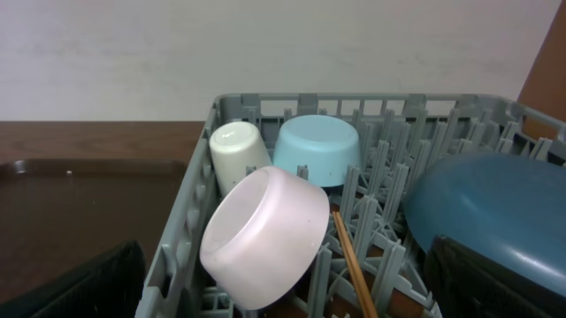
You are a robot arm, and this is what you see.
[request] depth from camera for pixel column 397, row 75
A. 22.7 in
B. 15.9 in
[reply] A
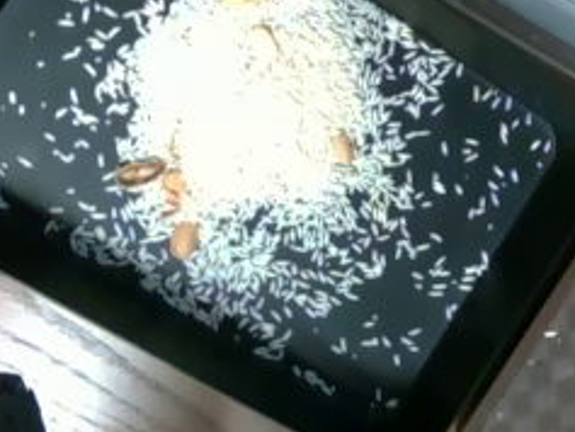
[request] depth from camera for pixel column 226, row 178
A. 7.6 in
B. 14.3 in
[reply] B
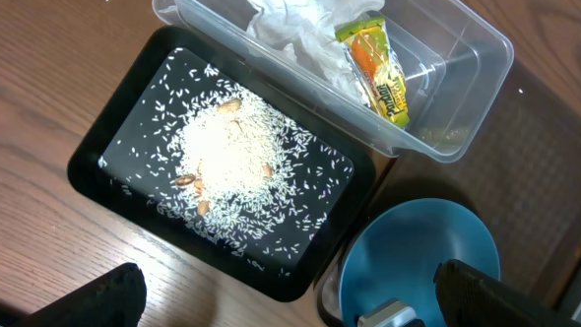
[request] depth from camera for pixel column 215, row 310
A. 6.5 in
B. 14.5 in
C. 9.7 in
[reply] B
